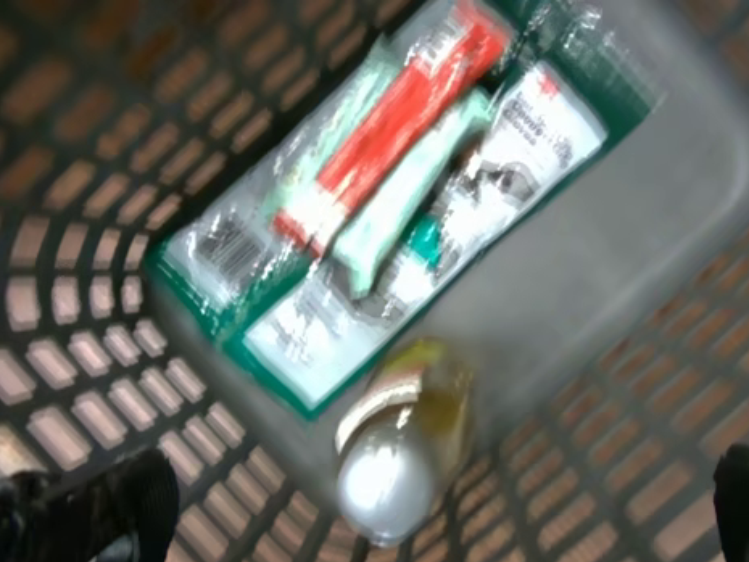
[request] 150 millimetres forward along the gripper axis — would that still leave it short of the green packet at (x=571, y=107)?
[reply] yes
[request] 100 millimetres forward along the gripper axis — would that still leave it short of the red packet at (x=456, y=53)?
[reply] yes
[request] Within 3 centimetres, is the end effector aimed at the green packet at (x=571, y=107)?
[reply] no
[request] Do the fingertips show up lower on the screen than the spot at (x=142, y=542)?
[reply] no
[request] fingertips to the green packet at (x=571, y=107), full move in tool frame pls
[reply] right 71 millimetres / up 34 millimetres / forward 252 millimetres
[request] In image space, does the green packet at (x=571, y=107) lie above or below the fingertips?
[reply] above
